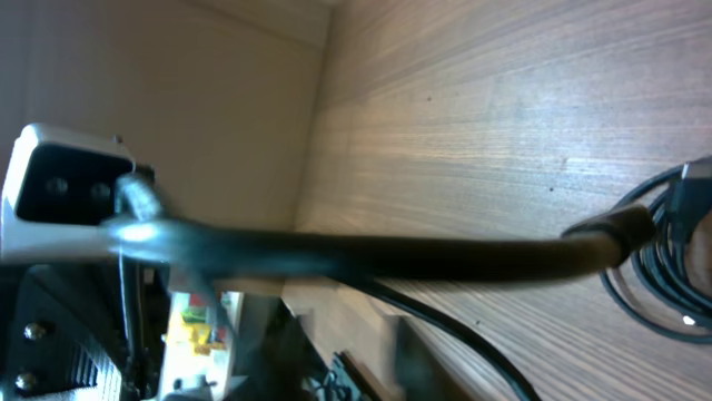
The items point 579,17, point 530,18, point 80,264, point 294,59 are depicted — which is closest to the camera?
point 80,264

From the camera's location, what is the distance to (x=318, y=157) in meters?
0.886

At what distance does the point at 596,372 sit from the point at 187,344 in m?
2.391

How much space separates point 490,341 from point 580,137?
0.214m

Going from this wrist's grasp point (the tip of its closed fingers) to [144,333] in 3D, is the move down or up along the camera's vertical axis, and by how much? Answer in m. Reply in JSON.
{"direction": "down", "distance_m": 0.020}

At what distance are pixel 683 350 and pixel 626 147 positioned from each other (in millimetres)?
146

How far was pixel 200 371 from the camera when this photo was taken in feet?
7.295

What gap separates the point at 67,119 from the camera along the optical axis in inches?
29.82

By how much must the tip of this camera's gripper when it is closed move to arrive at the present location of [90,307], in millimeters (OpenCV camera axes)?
(-110, 11, 56)

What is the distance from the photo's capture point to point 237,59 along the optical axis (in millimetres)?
868

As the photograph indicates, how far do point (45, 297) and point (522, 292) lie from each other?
0.352 m

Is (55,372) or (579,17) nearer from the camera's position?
(55,372)

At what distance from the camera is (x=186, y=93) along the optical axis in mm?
836

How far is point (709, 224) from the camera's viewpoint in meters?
0.231

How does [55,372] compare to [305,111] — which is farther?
[305,111]

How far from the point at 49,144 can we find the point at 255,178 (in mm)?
773

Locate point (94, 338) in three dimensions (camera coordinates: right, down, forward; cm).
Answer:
(-10.1, 5.4, 14.0)

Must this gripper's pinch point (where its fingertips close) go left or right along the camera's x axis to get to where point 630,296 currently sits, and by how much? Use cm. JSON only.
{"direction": "right", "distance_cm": 20.5}

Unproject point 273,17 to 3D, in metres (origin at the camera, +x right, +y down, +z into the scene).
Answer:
(-0.196, -0.449, 0.884)

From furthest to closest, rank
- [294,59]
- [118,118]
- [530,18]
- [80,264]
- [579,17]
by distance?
[294,59] > [118,118] > [530,18] > [579,17] > [80,264]

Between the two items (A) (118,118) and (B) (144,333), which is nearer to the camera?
(B) (144,333)

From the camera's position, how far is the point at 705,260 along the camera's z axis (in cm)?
23.0

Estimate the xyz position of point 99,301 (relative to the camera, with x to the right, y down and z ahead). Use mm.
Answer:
(-111, 45, 157)

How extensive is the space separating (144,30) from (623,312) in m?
0.959

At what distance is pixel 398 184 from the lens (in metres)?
0.556

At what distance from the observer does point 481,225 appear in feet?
1.310

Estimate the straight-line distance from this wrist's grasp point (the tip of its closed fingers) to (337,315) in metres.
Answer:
0.616
